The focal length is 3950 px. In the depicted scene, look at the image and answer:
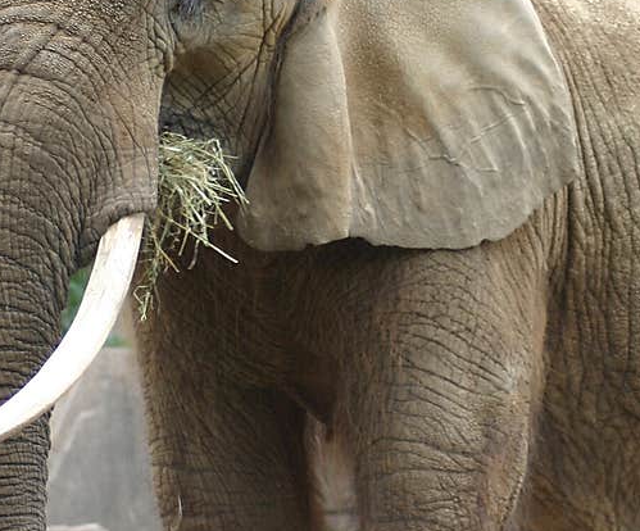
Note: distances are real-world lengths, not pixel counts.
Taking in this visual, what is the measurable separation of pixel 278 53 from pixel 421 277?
2.23 feet

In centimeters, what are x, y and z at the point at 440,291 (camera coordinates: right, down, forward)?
(27, 6, 871)

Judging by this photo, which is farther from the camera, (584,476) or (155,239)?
(584,476)

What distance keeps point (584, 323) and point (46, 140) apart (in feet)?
9.11

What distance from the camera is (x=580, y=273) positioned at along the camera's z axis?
32.2ft

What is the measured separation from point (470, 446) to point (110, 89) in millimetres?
1501

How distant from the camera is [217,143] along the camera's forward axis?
8.21 m

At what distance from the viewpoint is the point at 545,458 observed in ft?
33.7

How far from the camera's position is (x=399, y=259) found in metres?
8.75

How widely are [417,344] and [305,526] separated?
1471 mm

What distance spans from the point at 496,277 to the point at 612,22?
4.93 ft

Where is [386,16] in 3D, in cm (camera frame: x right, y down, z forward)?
(15, -55, 875)

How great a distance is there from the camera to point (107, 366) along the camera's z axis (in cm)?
2096

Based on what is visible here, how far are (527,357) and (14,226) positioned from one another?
6.57ft

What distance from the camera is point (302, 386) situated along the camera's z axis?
9.49m

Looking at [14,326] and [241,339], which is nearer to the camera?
[14,326]

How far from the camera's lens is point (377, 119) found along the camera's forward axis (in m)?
8.75

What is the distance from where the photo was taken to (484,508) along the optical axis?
28.9ft

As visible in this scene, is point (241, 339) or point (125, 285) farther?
point (241, 339)

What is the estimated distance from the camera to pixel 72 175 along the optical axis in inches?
295

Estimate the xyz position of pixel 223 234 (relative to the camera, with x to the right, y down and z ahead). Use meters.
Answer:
(-0.22, -0.07, 8.87)
